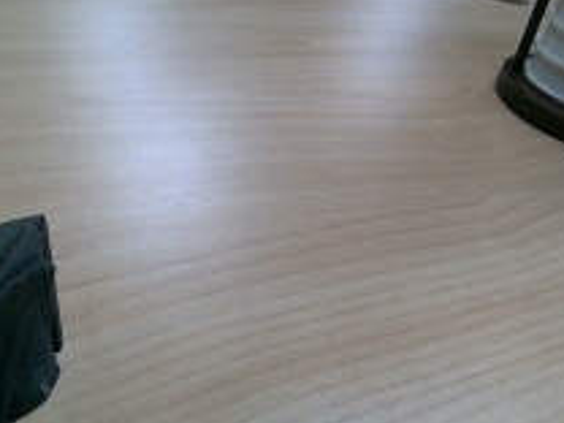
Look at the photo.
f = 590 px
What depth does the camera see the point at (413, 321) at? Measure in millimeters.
177
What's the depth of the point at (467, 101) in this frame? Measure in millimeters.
318
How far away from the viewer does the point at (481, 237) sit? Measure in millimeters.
219
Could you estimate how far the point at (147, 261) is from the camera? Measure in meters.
0.178
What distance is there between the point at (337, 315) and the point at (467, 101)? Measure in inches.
7.5
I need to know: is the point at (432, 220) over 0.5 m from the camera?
no
